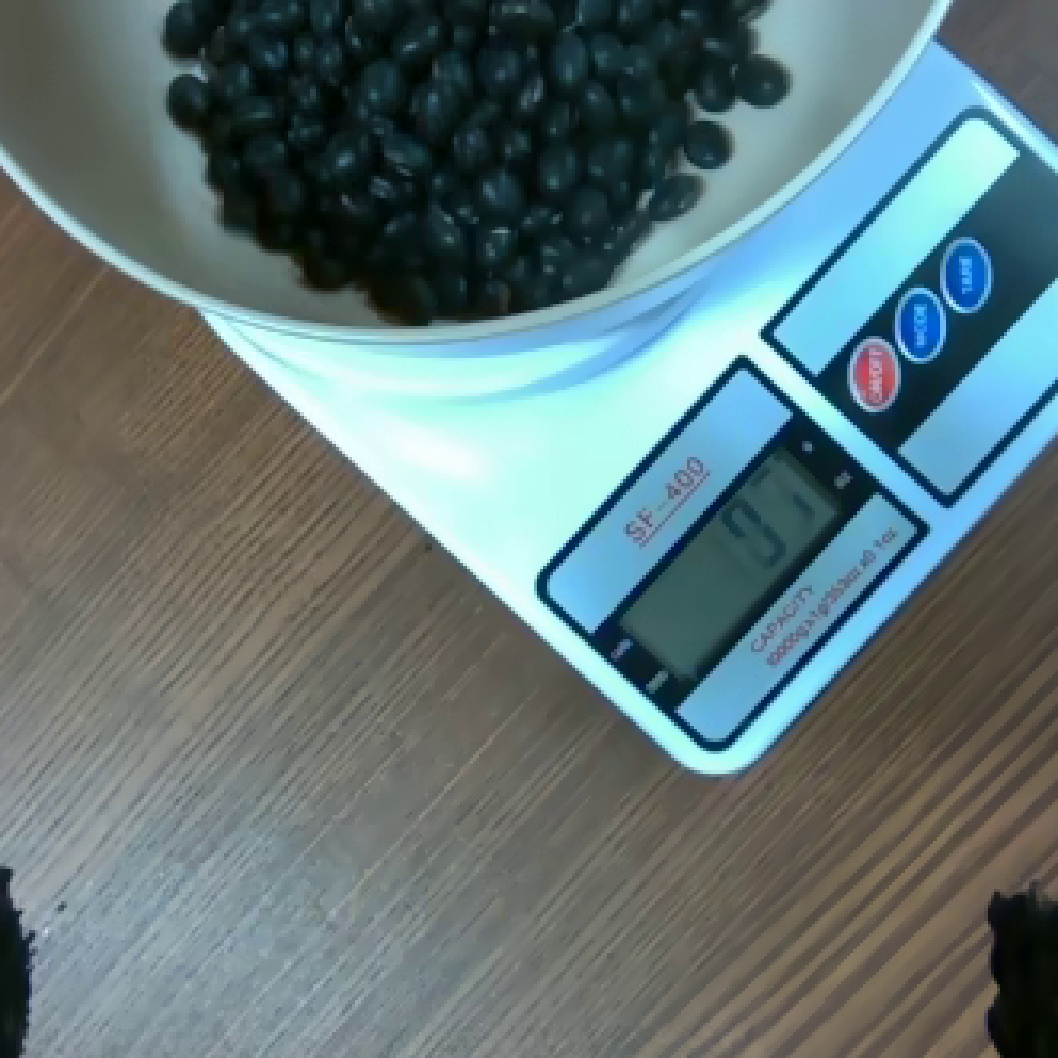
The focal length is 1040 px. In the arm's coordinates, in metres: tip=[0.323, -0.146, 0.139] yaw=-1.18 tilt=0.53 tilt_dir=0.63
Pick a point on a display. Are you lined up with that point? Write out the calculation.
Display: at (755, 541)
Where the gripper would land: (615, 761)
Error right in the image ≈ 0.031 m
Error up in the image ≈ 0.050 m
Image right, in the arm's axes = (cos(yaw), sin(yaw)) = (cos(-1.18), sin(-1.18)) = (0.381, -0.925)
Image up, in the arm's axes = (-sin(yaw), cos(yaw)) = (0.925, 0.381)
Move = error right × image right + error up × image up = 0.031 × (0.381, -0.925) + 0.050 × (0.925, 0.381) = (0.058, -0.010) m
Target = tip + move = (0.323, -0.146) + (0.058, -0.010) = (0.381, -0.156) m
Distance to move = √(0.058² + (-0.010)²) = 0.059 m
Lined up (within 0.02 m)? 0.059 ≥ 0.02, so no
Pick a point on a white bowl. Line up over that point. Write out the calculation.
White bowl: at (59, 68)
Where the gripper would land: (615, 761)
Error right in the image ≈ -0.096 m
Error up in the image ≈ 0.130 m
Image right, in the arm's axes = (cos(yaw), sin(yaw)) = (cos(-1.18), sin(-1.18)) = (0.381, -0.925)
Image up, in the arm's axes = (-sin(yaw), cos(yaw)) = (0.925, 0.381)
Move = error right × image right + error up × image up = -0.096 × (0.381, -0.925) + 0.130 × (0.925, 0.381) = (0.084, 0.138) m
Target = tip + move = (0.323, -0.146) + (0.084, 0.138) = (0.407, -0.008) m
Distance to move = √(0.084² + 0.138²) = 0.162 m
Already lined up (within 0.02 m)? 0.162 ≥ 0.02, so no
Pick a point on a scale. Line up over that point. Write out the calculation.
Scale: at (704, 500)
Where the gripper would land: (615, 761)
Error right in the image ≈ 0.021 m
Error up in the image ≈ 0.058 m
Image right, in the arm's axes = (cos(yaw), sin(yaw)) = (cos(-1.18), sin(-1.18)) = (0.381, -0.925)
Image up, in the arm's axes = (-sin(yaw), cos(yaw)) = (0.925, 0.381)
Move = error right × image right + error up × image up = 0.021 × (0.381, -0.925) + 0.058 × (0.925, 0.381) = (0.062, 0.003) m
Target = tip + move = (0.323, -0.146) + (0.062, 0.003) = (0.385, -0.143) m
Distance to move = √(0.062² + 0.003²) = 0.062 m
Already lined up (within 0.02 m)? 0.062 ≥ 0.02, so no
